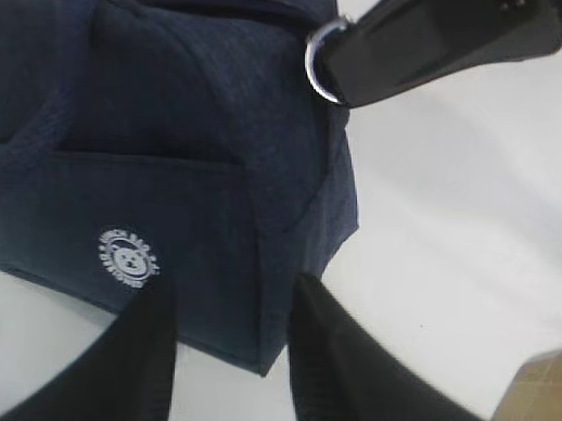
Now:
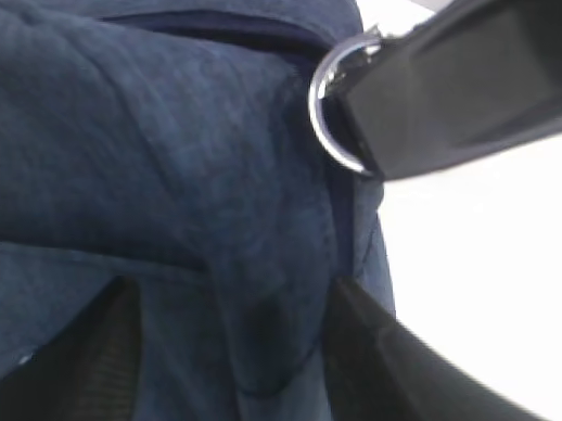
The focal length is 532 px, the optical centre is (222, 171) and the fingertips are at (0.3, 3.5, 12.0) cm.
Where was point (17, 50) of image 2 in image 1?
[129, 34]
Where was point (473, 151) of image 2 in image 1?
[398, 89]
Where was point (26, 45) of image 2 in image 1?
[137, 31]
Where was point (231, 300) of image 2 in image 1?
[256, 181]
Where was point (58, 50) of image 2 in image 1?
[158, 35]
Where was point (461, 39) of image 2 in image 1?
[393, 25]
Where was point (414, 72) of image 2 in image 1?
[367, 44]
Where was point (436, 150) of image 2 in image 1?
[378, 88]
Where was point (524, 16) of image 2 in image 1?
[429, 9]
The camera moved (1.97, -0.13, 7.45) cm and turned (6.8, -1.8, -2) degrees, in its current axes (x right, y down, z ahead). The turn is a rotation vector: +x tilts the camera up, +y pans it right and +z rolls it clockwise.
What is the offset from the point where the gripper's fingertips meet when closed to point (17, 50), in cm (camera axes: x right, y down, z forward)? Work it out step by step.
Same point in image 1: (129, 34)
Lens distortion: small
Corrected for the turn = (129, 34) rotated by (-6.8, 1.8, 2) degrees = (152, 97)
Disparity in x = 152 - 17 = 135 px
Pixels from centre = 152 - 222 = -70 px
Depth = (focal length × move right - pixels from centre × move ahead) / disparity = (532 × 1.97 - (-70) × 7.45) / 135 = (1048.04 - (-521.5)) / 135 = 1569.54 / 135 = 11.6 cm
Right of the camera = (x - centre x) × depth / focal length = (17 - 222) × 11.6 / 532 = -4.5 cm
Down from the camera = (y - centre y) × depth / focal length = (50 - 171) × 11.6 / 532 = -2.6 cm
Offset = (right, down, depth) - fingertips = (-4.5, -2.6, 11.6) - (0.3, 3.5, 12.0) = (-4.8, -6.1, -0.4) cm
If I closed now, would that point be between the fingertips? no
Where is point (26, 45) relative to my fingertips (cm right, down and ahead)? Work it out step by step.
Same point in image 1: (137, 31)
Lens distortion: small
Corrected for the turn = (137, 31) rotated by (-6.8, 1.8, 2) degrees = (160, 95)
Disparity in x = 160 - 26 = 134 px
Pixels from centre = 160 - 222 = -62 px
Depth = (focal length × move right - pixels from centre × move ahead) / disparity = (532 × 1.97 - (-62) × 7.45) / 134 = (1048.04 - (-461.9)) / 134 = 1509.94 / 134 = 11.3 cm
Right of the camera = (x - centre x) × depth / focal length = (26 - 222) × 11.3 / 532 = -4.2 cm
Down from the camera = (y - centre y) × depth / focal length = (45 - 171) × 11.3 / 532 = -2.7 cm
Offset = (right, down, depth) - fingertips = (-4.2, -2.7, 11.3) - (0.3, 3.5, 12.0) = (-4.5, -6.2, -0.7) cm
If I closed now, would that point be between the fingertips? no
